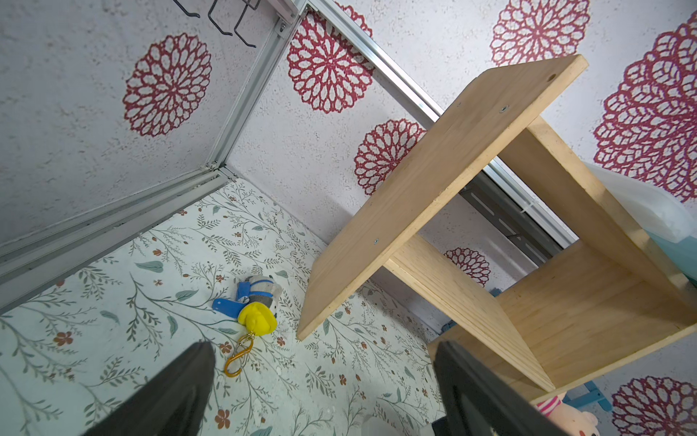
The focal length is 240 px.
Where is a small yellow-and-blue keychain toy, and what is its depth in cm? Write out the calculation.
Position in the image: (252, 307)
Opposite edges: (214, 299), (260, 335)
Size in the image = sqrt((260 - 214)^2 + (335 - 299)^2) = 58 px
Physical size ≈ 8.1 cm
Distance = focal length * physical size / size in the image = 240 * 8.1 / 58 = 33.5 cm
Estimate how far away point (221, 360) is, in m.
0.315
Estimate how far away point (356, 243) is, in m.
0.468
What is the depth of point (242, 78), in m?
0.512
